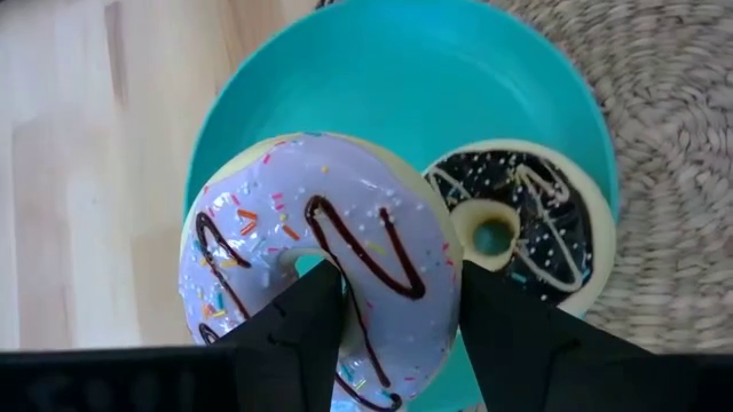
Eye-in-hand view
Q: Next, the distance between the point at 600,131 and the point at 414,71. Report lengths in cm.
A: 9.9
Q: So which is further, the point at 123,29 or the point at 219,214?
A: point at 123,29
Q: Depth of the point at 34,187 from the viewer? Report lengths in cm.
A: 26.6
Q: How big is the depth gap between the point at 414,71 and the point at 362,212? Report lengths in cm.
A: 11.7
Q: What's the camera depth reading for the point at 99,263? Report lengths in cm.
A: 24.2
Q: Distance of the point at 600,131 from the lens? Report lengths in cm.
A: 15.8
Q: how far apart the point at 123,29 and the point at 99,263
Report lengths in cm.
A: 17.4
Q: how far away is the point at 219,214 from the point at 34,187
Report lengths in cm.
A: 26.4
